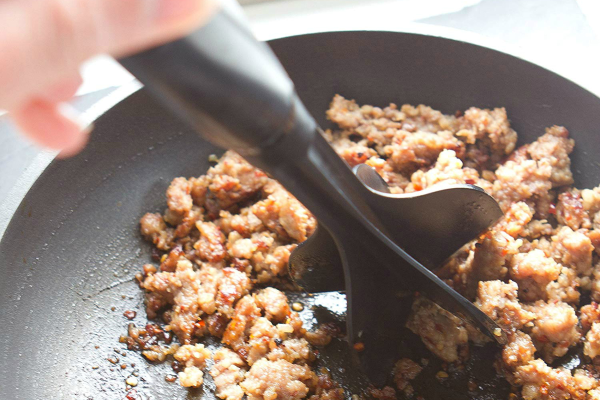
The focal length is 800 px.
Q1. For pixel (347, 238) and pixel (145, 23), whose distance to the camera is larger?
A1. My answer is pixel (347, 238).

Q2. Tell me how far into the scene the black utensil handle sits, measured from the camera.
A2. About 18.9 cm.

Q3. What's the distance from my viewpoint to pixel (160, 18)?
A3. 16.4 cm.

